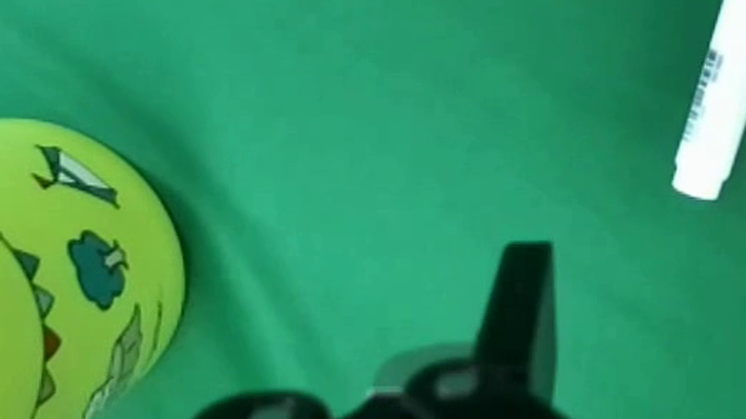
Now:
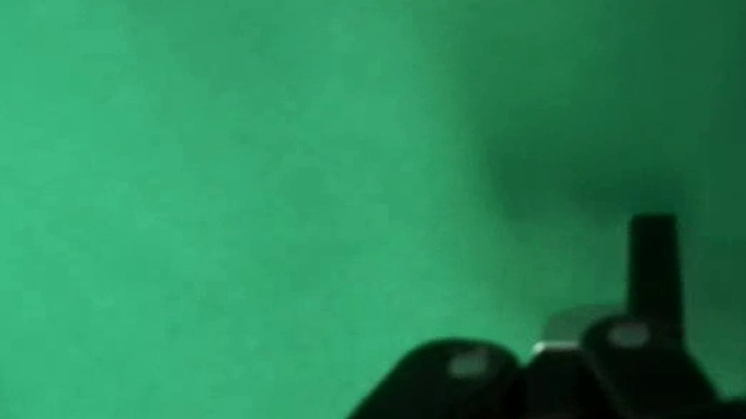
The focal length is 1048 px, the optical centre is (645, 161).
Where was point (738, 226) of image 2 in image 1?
[672, 29]
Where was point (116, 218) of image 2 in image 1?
[296, 7]
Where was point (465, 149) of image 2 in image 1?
out of view
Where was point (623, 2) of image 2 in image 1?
out of view
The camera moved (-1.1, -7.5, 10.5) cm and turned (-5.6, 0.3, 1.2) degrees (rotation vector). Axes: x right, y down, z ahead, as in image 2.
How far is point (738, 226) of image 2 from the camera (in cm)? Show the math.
Same point in image 1: (672, 29)
Lens distortion: small
Without the rotation = (672, 29) rotated by (5.6, -0.3, -1.2) degrees = (663, -77)
Parallax in y = -77 - 226 = -303 px
Pixels from centre = -77 - 161 = -238 px
Depth = (focal length * move down - pixels from centre * move ahead) / parallax = (1048 * (-7.5) - (-238) * 10.5) / (-303) = (-7860 - (-2499)) / (-303) = -5361 / (-303) = 17.7 cm
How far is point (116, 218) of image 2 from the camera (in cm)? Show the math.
Same point in image 1: (296, 7)
Lens distortion: small
Without the rotation = (296, 7) rotated by (5.6, -0.3, -1.2) degrees = (279, -92)
Parallax in y = -92 - 218 = -310 px
Pixels from centre = -92 - 161 = -253 px
Depth = (focal length * move down - pixels from centre * move ahead) / parallax = (1048 * (-7.5) - (-253) * 10.5) / (-310) = (-7860 - (-2656.5)) / (-310) = -5203.5 / (-310) = 16.8 cm
